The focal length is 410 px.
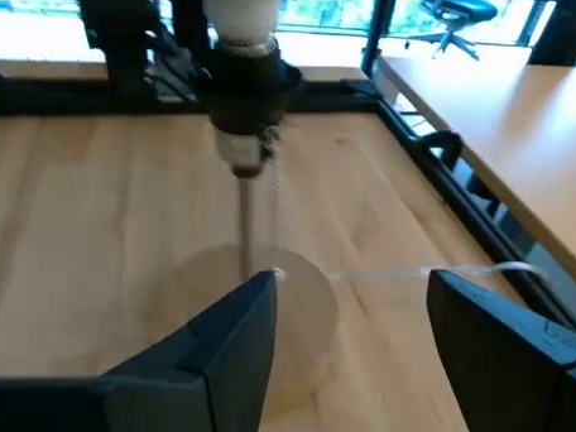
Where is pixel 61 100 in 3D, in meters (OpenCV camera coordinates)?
(-0.291, -0.149, 0.545)

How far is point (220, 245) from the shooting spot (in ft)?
1.321

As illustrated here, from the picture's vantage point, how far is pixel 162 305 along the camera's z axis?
1.131 feet

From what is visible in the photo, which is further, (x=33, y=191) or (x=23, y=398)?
(x=33, y=191)

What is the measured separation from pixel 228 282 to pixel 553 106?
2.683 feet

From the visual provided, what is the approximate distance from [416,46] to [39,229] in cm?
314.7

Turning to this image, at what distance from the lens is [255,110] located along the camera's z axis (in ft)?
0.599

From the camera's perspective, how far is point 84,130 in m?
0.533

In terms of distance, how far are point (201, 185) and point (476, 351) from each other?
0.421 m

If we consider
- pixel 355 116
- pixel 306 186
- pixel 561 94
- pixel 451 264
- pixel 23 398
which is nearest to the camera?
pixel 23 398

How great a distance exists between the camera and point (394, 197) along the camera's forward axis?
49.2cm

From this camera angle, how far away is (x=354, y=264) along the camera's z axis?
0.400 metres

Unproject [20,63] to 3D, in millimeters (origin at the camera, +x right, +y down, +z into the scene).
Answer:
(-406, -232, 650)

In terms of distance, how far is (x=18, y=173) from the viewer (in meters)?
0.455

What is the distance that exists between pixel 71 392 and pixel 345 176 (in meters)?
0.492

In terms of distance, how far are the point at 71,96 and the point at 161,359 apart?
1.928 ft

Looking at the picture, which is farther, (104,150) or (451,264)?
(104,150)

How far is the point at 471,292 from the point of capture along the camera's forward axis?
8.6 centimetres

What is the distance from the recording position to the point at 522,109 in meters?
0.790

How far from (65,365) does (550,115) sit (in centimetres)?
89.4

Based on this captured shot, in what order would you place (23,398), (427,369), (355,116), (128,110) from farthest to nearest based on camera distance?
(355,116) → (128,110) → (427,369) → (23,398)

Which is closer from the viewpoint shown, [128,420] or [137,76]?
[128,420]

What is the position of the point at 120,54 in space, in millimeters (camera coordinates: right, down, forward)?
(-208, -202, 526)
